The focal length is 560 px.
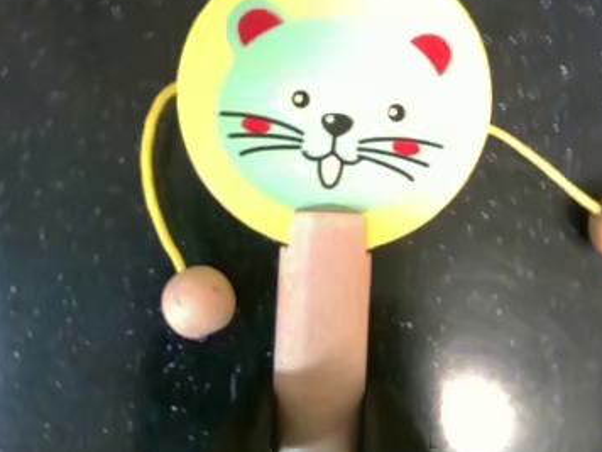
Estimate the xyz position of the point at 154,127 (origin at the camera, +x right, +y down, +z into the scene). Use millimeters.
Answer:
(-25, -17, 96)

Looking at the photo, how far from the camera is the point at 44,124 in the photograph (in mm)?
96

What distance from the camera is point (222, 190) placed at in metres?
0.082

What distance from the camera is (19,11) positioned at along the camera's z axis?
3.74 inches

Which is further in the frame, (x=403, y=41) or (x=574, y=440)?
(x=574, y=440)

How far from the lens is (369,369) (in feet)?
0.325

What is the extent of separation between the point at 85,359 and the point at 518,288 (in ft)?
0.256

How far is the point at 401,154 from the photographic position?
0.264 feet

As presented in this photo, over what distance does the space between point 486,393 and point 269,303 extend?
0.043 meters

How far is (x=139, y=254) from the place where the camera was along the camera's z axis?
9.7cm

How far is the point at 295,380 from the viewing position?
0.080 meters

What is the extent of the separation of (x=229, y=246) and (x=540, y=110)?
6.1 cm

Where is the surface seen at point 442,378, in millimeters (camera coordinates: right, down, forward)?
(26, 27, 100)

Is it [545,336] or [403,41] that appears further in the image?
[545,336]

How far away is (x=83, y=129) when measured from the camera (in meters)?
0.096

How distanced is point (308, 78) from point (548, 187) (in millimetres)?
50

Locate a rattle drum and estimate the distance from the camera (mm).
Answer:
(332, 83), 78 mm
